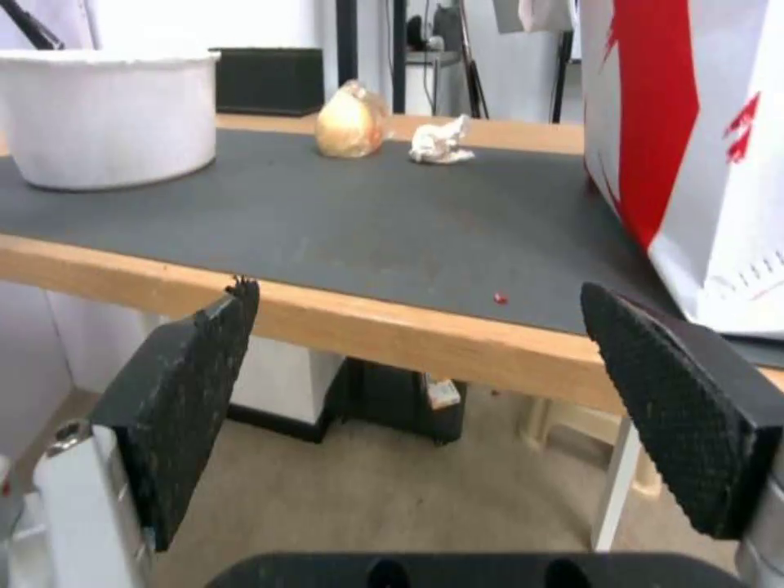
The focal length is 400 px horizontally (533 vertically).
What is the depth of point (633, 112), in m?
0.242
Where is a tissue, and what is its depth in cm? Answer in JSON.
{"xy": [441, 141], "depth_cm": 47.9}
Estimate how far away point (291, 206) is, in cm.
36.9
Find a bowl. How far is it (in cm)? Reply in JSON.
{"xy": [106, 114], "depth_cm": 36.4}
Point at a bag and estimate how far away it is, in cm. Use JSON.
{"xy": [694, 140], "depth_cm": 20.2}
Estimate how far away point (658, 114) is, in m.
0.222
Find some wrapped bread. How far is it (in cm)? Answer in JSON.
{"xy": [351, 121], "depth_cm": 50.6}
